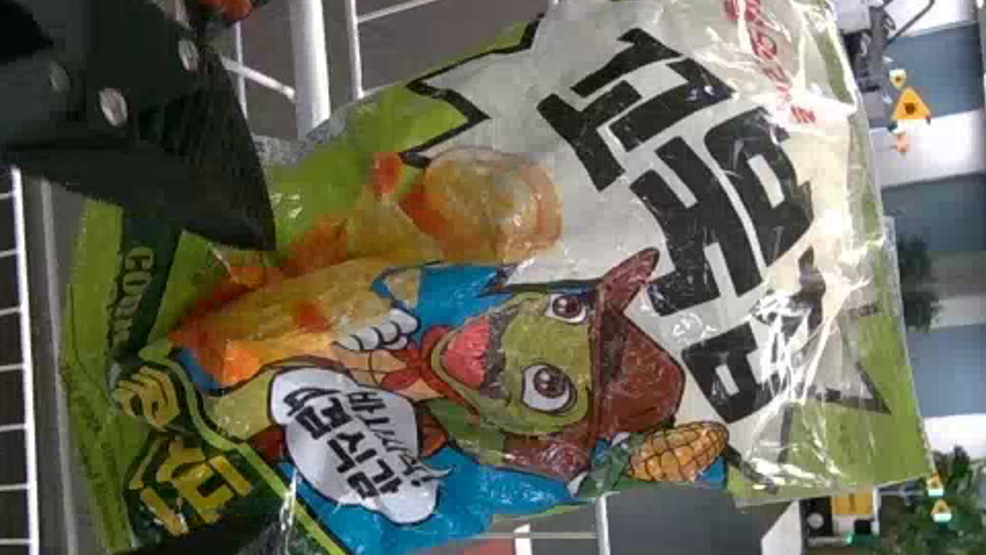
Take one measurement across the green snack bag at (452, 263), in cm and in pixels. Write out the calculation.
True size ≈ 22.8 cm
Edge pixels: (68, 333), (875, 187)
Size in pixels = √((875 − 68)² + (333 − 187)²) = 820 px
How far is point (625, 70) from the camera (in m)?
0.216
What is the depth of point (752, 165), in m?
0.217
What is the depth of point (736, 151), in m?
0.216
